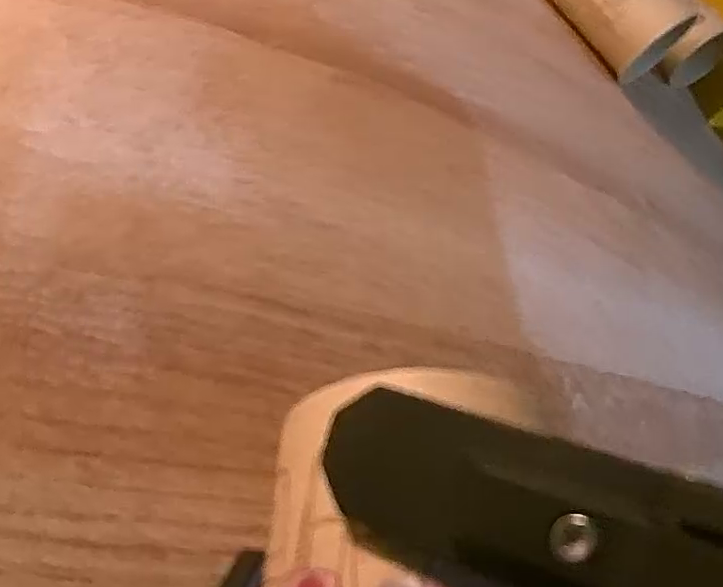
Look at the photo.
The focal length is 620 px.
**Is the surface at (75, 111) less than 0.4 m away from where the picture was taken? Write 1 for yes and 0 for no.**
1

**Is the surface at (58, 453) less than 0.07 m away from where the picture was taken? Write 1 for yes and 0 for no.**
0

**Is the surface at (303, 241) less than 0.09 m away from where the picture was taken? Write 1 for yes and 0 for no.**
0

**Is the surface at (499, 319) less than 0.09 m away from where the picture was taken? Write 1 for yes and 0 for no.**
0

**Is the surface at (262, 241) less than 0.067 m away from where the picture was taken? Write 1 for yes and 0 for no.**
0

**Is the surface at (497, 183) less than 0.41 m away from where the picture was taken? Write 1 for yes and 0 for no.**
1

